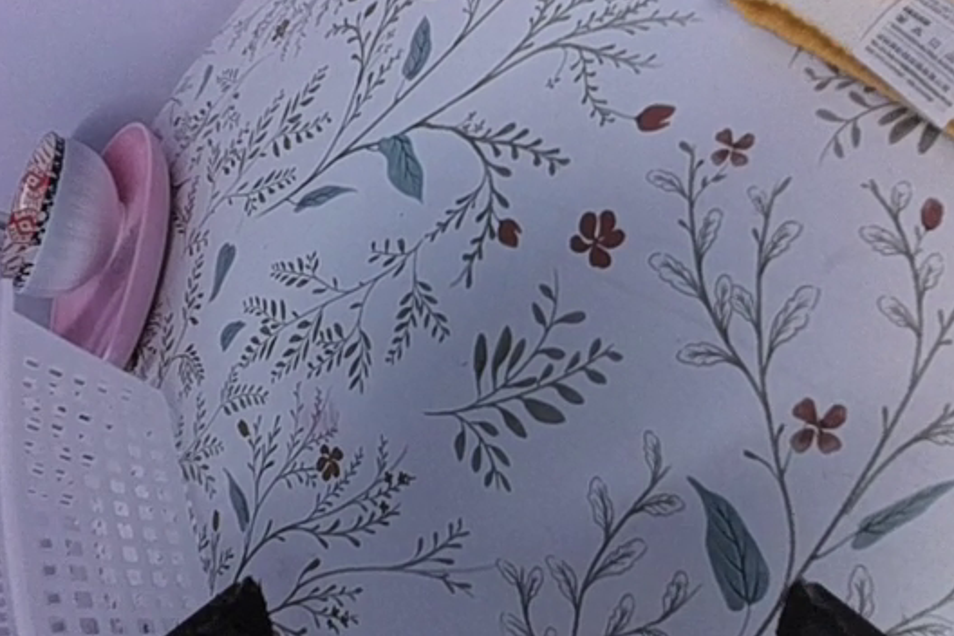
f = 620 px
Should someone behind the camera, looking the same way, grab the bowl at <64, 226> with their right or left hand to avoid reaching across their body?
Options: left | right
left

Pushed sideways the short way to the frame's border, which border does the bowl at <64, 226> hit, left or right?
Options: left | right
left

